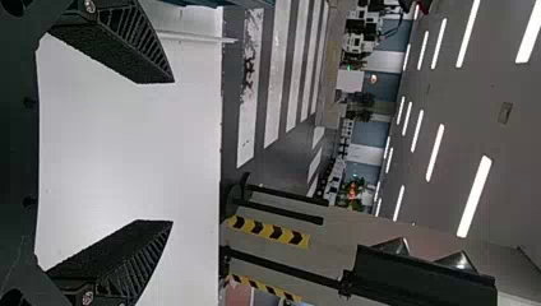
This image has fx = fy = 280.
viewer distance to pixel 276,60 (centimeters):
318
camera depth of pixel 226,134 (centimeters):
234
pixel 467,253 distance from pixel 222,160 (centimeters):
234
Euclidean pixel 461,290–pixel 209,83 (centimeters):
171
